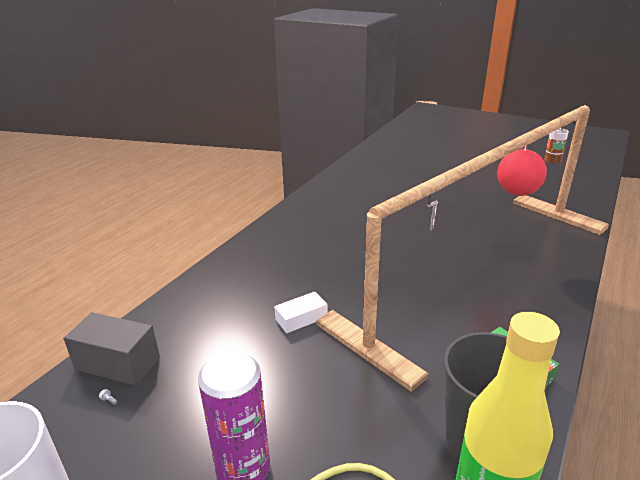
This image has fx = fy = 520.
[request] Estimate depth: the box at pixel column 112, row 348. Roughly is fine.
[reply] about 0.59 metres
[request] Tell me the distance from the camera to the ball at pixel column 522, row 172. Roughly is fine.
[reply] about 0.73 metres
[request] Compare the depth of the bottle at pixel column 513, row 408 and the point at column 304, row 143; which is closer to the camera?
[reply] the bottle at pixel column 513, row 408
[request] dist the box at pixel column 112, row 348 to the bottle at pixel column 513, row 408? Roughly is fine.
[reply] about 0.43 metres
